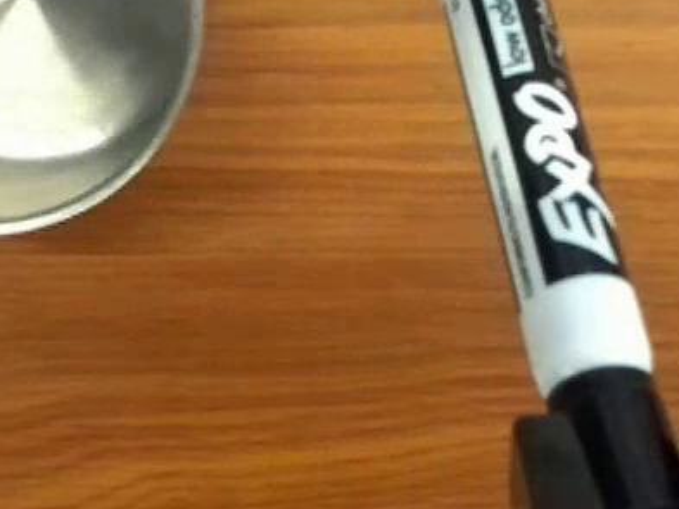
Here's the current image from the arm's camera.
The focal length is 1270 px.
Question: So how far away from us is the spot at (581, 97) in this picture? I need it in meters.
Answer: The depth is 0.339 m.

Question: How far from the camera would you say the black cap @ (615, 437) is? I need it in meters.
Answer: It's 0.158 m away.

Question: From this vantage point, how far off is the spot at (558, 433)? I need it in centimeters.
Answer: Its depth is about 15.7 cm.

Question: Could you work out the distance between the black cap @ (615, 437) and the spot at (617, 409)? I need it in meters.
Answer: About 0.004 m, straight-line.

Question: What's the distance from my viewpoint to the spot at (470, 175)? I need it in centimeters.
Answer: The camera is 34.4 cm from the spot at (470, 175).

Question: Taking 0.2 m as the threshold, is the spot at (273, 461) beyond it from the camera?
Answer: Yes

